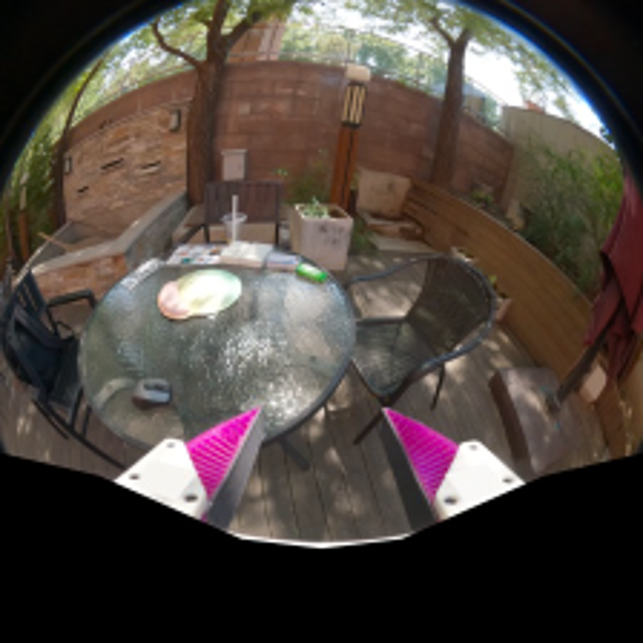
Query: So how far away from us is the wooden bench at 489,245 in this picture? Don't guess: give NOT_FOUND if it isn't shown.
Result: 2.12 metres
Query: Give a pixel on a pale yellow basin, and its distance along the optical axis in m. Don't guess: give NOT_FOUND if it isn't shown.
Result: NOT_FOUND
Query: Work out how far the brick wall at 274,130 is from the camera's viewpoint. Don't guess: give NOT_FOUND if it isn't shown.
Result: 2.62 metres
